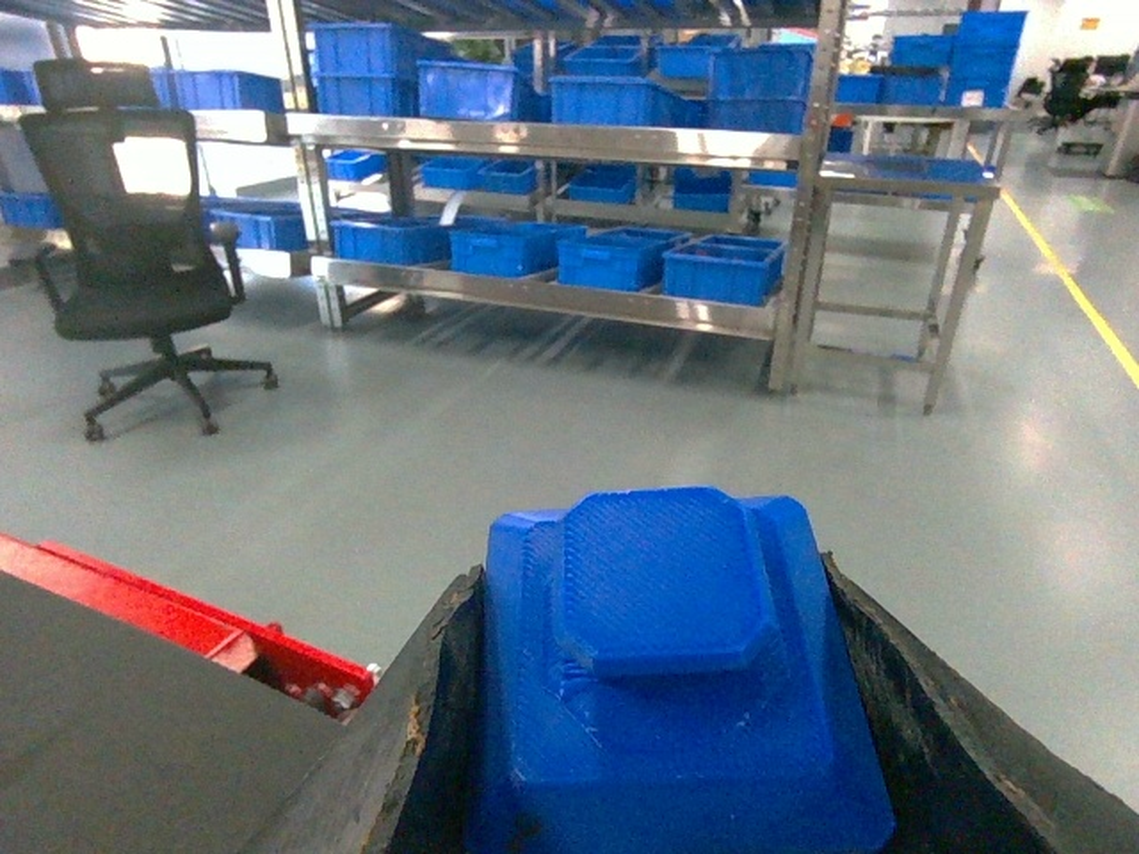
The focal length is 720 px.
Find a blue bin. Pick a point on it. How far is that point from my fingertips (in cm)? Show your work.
Where the fingertips would meet: at (649, 605), depth ≈ 10.0 cm
Blue bin: at (670, 698), depth ≈ 7.2 cm
Forward = object depth - fingertip depth = 7.2 - 10.0 = -2.8 cm
Right of the fingertips ≈ 0.0 cm
Down from the fingertips ≈ 0.3 cm
Straight-line distance = √(forward² + right² + down²) = √((-2.8)² + 0.0² + 0.3²) = 2.8 cm
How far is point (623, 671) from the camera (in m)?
0.071
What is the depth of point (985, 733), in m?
0.067
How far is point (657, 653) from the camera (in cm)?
7.0
